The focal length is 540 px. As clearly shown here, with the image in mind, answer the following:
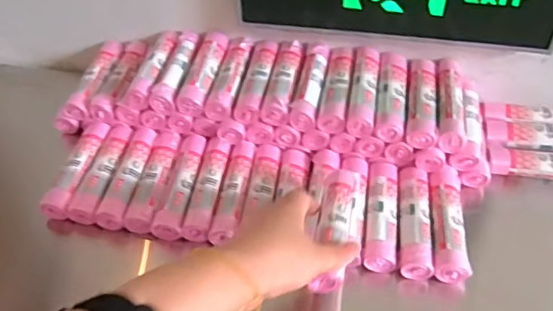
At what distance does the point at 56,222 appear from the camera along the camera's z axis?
570mm

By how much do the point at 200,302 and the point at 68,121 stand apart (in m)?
0.406

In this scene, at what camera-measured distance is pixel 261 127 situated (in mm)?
585

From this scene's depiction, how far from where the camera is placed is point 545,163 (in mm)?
576

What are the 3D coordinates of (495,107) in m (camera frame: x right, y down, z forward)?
(0.257, -0.056, 0.638)

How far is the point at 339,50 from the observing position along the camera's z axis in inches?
25.06

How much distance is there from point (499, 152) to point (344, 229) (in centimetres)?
23.5

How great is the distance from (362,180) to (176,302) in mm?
305

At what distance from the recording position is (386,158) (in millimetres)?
576

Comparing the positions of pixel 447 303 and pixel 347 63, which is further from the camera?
pixel 447 303

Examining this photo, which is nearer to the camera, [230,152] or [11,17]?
[230,152]

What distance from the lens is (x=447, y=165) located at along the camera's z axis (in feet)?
1.866

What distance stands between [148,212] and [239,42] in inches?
9.30

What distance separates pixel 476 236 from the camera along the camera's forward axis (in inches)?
30.03

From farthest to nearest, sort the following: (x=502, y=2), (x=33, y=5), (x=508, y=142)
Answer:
1. (x=33, y=5)
2. (x=508, y=142)
3. (x=502, y=2)

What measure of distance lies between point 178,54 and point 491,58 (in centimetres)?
36.4

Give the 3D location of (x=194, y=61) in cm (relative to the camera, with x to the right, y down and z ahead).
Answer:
(-9.6, -10.9, 63.0)

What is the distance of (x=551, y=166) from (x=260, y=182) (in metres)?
0.309

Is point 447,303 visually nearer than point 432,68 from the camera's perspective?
No

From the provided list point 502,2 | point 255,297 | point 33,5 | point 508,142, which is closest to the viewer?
point 255,297

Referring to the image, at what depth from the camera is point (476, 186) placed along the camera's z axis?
574 mm

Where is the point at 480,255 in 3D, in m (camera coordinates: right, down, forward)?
(0.283, 0.139, 0.753)

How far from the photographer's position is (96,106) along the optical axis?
0.618m
